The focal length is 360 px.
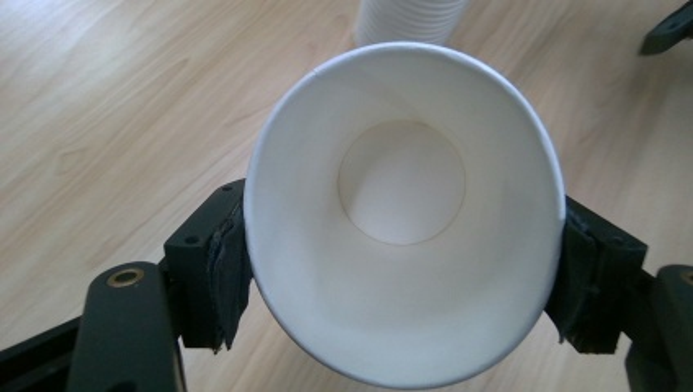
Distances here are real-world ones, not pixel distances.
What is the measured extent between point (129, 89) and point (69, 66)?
0.043 m

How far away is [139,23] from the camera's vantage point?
0.259m

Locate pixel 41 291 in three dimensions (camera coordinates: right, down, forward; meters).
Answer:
(-0.164, 0.051, 0.190)

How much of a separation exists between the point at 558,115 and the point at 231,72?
0.268 meters

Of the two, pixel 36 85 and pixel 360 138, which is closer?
pixel 360 138

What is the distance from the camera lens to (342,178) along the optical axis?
14.1cm

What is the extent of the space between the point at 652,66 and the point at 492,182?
370 millimetres

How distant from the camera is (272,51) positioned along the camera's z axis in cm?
27.1

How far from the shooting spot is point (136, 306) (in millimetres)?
60

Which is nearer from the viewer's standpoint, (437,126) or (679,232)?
(437,126)

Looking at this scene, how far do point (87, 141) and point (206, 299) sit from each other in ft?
0.690

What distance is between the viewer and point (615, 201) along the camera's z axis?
0.278 m

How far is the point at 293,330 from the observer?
8.1cm

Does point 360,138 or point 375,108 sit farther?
point 360,138

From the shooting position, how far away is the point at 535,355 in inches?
8.83

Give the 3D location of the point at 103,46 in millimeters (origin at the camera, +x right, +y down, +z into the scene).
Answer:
(-171, -105, 247)

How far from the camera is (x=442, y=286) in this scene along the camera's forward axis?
10.1 cm

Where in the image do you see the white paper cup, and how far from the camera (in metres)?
(404,237), 0.142 metres
